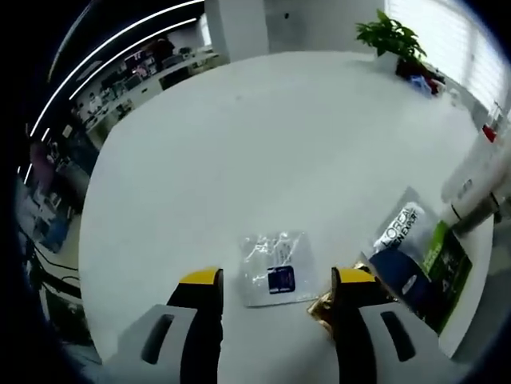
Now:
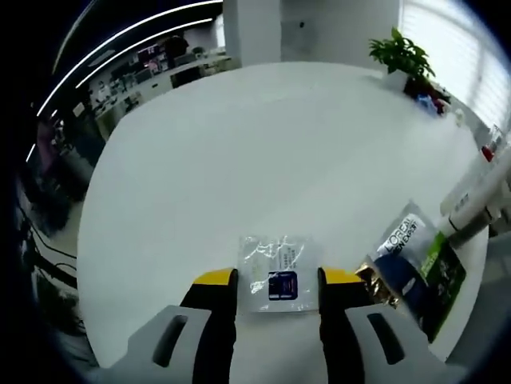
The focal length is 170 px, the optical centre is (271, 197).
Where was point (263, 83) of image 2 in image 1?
[250, 77]
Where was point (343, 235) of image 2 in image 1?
[335, 232]
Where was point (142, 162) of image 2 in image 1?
[133, 171]
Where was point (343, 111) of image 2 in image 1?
[333, 98]
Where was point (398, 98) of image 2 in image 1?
[391, 81]
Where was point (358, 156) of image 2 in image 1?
[349, 144]
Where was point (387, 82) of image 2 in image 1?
[378, 65]
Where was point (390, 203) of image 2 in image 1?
[387, 193]
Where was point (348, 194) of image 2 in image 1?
[340, 186]
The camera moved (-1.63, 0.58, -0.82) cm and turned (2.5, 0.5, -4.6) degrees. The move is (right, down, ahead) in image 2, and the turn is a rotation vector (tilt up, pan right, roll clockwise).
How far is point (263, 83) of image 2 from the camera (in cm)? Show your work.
Same point in image 1: (250, 77)
Lens distortion: too large to triangulate
Depth by eye ≈ 46.0 cm
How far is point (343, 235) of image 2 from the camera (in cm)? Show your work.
Same point in image 1: (335, 232)
Lens distortion: too large to triangulate
Depth by eye ≈ 15.7 cm
